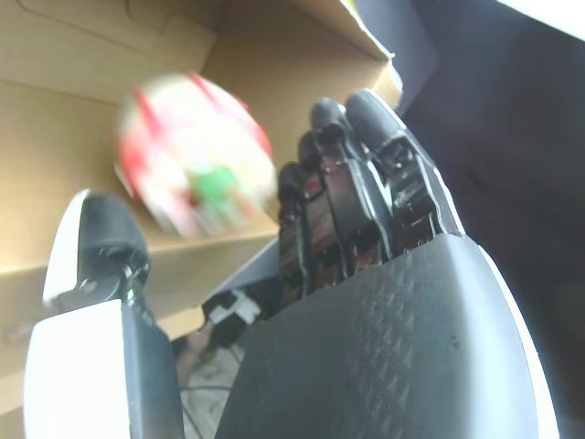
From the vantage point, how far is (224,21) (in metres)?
0.26

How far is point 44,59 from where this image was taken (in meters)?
0.20

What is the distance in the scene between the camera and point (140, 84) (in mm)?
252

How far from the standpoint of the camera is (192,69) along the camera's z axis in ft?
0.89

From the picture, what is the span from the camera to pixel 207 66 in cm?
27.2

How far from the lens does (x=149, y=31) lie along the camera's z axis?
0.23 m

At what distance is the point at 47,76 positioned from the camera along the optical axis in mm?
209

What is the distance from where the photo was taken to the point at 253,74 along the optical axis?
24.5 cm

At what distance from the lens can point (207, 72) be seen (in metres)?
0.27
